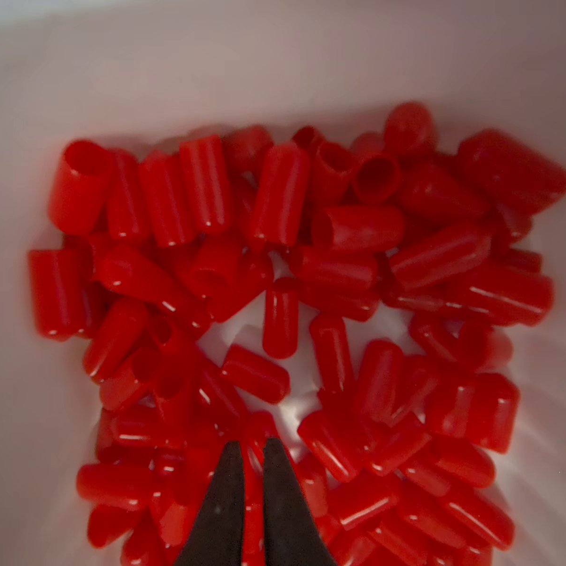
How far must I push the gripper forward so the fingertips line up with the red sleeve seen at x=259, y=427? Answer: 1.3 centimetres
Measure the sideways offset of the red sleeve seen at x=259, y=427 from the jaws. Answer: 0.3 centimetres to the right
